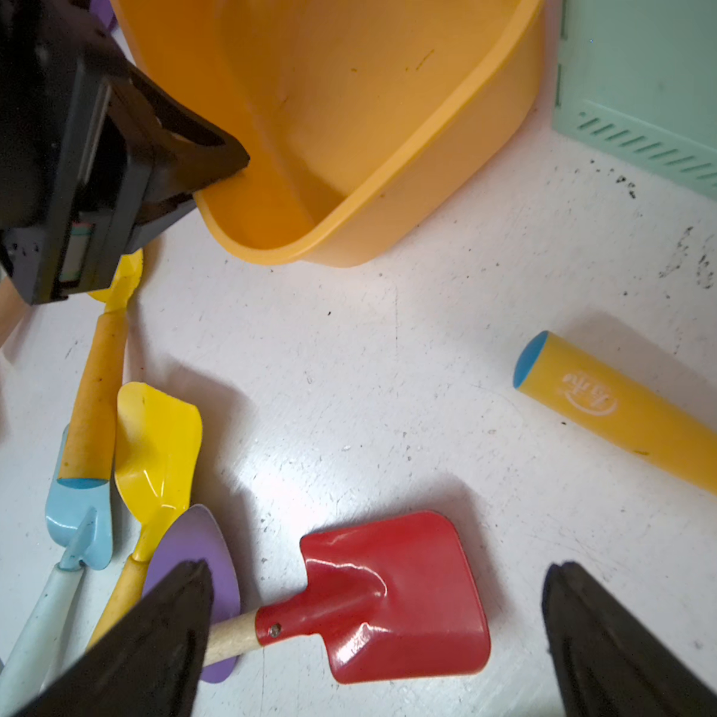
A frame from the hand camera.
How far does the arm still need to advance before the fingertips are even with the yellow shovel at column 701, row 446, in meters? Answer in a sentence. Only counting the approach direction, the yellow shovel at column 701, row 446 is forward of the fingertip plane by 0.054 m.
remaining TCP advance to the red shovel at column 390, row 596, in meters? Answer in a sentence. The forward offset of the red shovel at column 390, row 596 from the gripper's fingertips along the approach axis is 0.063 m.
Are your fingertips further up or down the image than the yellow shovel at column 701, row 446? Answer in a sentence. In the image, the fingertips appear further down.
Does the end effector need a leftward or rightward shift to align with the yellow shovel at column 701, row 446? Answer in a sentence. To line up with the yellow shovel at column 701, row 446, the gripper must shift right.
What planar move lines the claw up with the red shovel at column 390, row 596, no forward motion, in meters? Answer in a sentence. For the TCP to aim directly at the red shovel at column 390, row 596, the required in-plane correction is 0.001 m right and 0.094 m down.
